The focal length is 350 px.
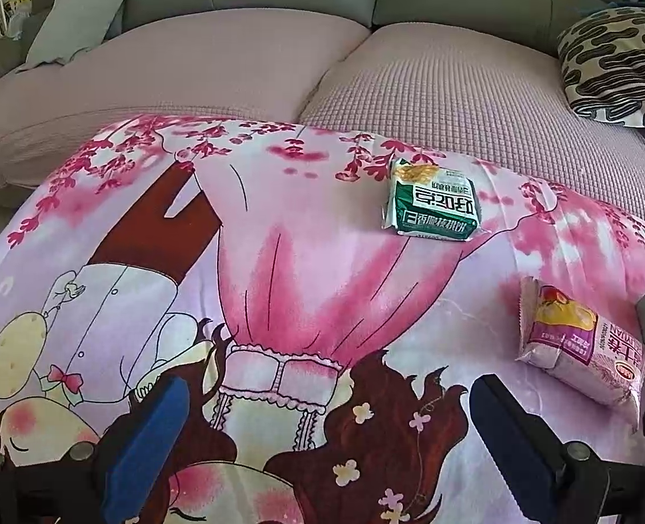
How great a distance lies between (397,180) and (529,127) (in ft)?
0.76

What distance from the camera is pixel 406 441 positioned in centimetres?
15.2

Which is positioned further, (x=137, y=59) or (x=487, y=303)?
(x=137, y=59)

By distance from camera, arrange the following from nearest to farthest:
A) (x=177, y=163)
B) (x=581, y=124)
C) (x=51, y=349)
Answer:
(x=51, y=349)
(x=177, y=163)
(x=581, y=124)

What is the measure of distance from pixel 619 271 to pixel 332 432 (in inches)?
10.06

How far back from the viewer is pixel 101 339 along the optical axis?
0.557ft

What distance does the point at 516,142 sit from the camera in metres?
0.32

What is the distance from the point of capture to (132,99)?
415 mm

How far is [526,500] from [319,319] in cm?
14.3

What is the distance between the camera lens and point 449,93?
0.36m

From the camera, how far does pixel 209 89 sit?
0.41 metres

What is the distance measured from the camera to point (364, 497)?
0.14 meters

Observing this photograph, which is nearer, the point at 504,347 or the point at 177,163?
the point at 504,347

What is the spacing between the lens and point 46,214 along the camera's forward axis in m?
0.23

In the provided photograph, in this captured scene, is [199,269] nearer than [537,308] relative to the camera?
No

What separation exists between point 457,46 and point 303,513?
0.67 m

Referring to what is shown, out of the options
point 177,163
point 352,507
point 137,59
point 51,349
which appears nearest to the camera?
point 352,507

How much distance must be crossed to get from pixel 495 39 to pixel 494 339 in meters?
0.69

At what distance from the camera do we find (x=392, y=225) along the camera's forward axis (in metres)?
0.22

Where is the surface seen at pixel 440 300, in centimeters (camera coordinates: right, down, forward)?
(7.1, 2.3, 20.1)

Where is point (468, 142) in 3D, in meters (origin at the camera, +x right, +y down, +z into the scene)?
(0.148, -0.125, 0.323)

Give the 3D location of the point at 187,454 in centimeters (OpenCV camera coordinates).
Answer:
(-6.8, 9.5, 14.7)

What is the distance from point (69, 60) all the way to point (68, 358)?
1.00 metres
